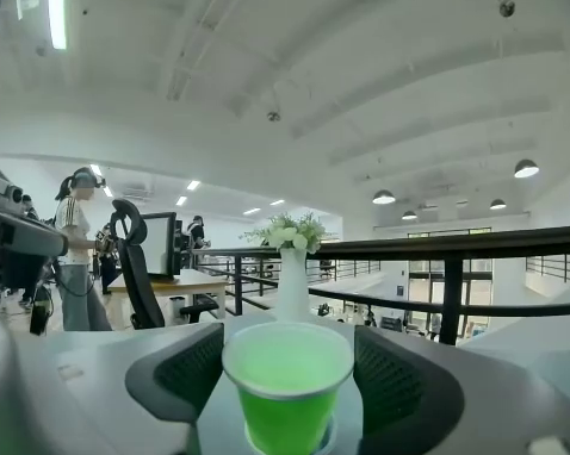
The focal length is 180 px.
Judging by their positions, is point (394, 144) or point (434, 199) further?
point (434, 199)

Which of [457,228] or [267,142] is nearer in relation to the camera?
[267,142]

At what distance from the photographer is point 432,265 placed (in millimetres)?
5524

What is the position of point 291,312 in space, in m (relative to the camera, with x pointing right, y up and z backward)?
(0.017, -0.232, -0.460)

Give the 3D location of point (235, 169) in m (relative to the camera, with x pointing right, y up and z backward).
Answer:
(-0.986, 1.161, -3.492)

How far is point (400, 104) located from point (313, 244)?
396.0 cm

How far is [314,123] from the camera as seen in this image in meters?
3.544

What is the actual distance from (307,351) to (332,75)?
3504mm

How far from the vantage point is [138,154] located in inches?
92.73

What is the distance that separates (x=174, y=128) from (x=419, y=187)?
654.8cm

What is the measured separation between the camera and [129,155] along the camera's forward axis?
2.261 meters

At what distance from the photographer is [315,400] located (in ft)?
0.191

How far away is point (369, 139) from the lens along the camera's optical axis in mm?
3933

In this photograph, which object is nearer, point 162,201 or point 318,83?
point 318,83

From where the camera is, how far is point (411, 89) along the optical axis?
2387mm

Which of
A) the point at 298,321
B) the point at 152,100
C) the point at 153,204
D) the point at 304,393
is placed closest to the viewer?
the point at 304,393

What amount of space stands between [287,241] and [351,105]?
3.679 metres

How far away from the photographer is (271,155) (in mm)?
3912

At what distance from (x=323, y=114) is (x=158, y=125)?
303.7 cm

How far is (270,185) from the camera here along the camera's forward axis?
13.307 feet

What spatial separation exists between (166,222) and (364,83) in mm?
3528

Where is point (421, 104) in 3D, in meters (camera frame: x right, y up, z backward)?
(2.590, 2.425, -2.619)

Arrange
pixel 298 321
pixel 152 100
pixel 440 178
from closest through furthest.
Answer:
pixel 298 321, pixel 152 100, pixel 440 178
